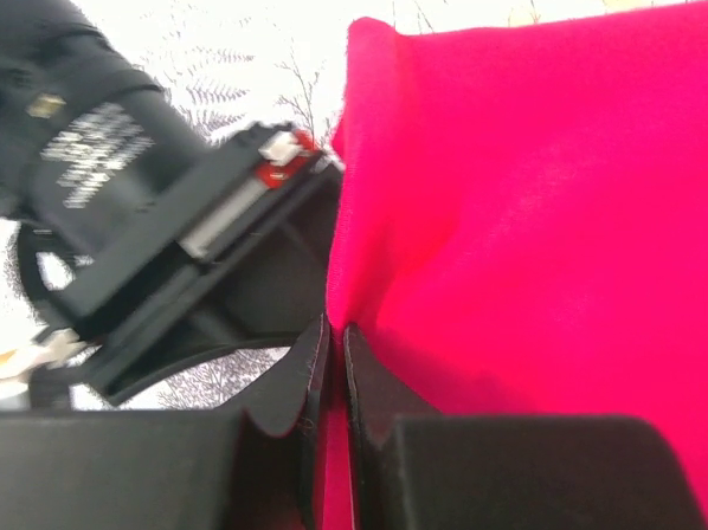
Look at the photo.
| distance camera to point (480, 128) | 158 mm |
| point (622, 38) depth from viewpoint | 153 mm |
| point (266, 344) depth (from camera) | 146 mm |
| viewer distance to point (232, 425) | 38 mm |
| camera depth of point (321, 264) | 150 mm |
